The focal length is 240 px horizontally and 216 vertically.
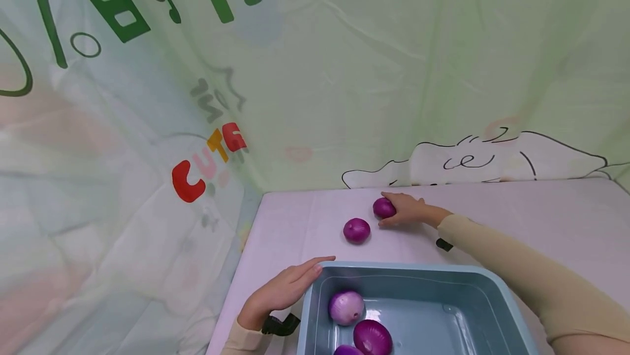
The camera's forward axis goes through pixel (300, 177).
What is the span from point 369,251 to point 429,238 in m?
0.16

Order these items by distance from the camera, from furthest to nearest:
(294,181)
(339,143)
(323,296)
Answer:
(294,181)
(339,143)
(323,296)

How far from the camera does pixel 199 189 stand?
1.847ft

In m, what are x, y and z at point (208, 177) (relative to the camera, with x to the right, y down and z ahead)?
(-0.232, -0.001, 0.596)

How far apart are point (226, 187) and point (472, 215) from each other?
0.69 m

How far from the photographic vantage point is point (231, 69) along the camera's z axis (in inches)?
19.63

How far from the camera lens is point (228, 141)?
27.29 inches

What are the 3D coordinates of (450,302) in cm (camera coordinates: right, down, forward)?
(31.9, 29.1, 49.9)

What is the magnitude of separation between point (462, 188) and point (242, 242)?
70.2 centimetres

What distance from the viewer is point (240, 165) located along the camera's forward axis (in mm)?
746

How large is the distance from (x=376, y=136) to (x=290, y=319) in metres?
0.50

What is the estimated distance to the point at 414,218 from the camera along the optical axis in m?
0.60

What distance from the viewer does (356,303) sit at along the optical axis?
1.619ft

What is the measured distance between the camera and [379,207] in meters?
0.69

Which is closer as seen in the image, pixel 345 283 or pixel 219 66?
pixel 219 66

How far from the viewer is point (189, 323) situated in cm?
51.3

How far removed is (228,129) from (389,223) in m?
0.54

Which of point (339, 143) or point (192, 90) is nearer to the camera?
point (192, 90)

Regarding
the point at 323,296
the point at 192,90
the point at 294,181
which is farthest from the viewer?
the point at 294,181

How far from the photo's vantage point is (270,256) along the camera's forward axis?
2.289 ft

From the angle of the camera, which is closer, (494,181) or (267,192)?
(494,181)

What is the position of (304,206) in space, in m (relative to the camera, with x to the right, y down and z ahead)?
(0.013, 0.108, 0.814)

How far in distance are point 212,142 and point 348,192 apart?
0.47 meters
